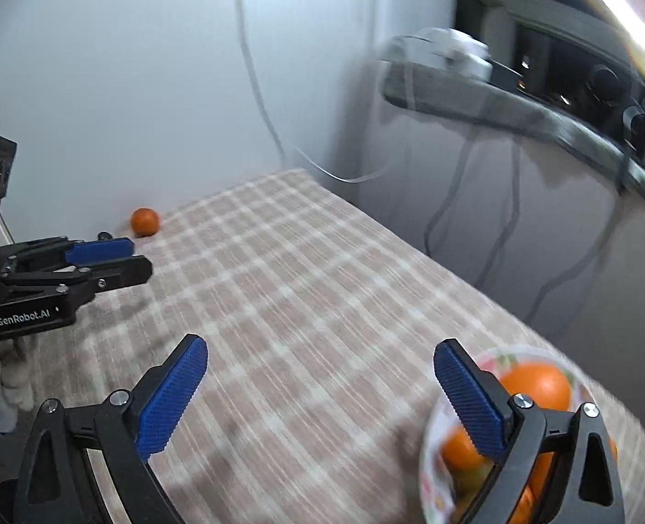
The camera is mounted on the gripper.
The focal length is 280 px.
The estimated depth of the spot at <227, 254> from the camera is 29 centimeters.
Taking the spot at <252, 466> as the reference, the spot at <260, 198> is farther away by 23 centimeters.
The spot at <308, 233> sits 32 centimeters from the camera.
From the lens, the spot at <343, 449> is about 16 centimeters away.
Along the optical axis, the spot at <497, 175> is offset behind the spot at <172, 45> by 13 centimeters.
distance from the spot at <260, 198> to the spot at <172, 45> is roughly 24 centimeters
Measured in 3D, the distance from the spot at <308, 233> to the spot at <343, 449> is 23 centimeters.
